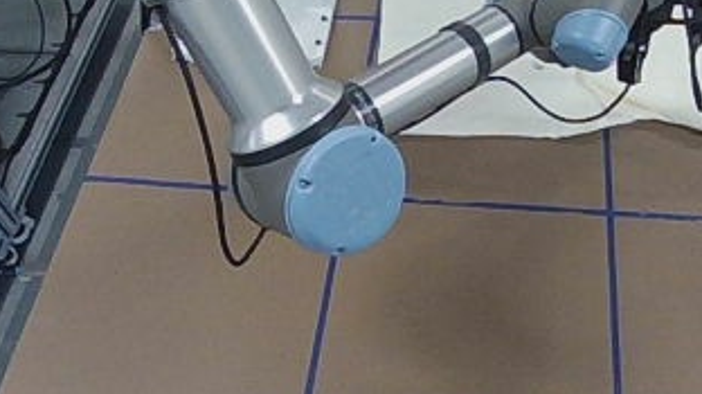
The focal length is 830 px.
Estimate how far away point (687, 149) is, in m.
1.314
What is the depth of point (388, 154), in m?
0.730
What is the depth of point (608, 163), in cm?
129.5
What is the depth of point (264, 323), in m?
1.133
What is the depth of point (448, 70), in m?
0.950
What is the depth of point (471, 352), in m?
1.109
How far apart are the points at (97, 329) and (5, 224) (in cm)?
121.8
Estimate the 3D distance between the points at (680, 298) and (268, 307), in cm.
57.1
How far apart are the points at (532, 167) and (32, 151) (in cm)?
159.1
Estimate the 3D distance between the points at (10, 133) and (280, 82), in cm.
194.2
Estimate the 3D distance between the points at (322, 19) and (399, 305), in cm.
58.5
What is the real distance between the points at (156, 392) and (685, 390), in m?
0.684
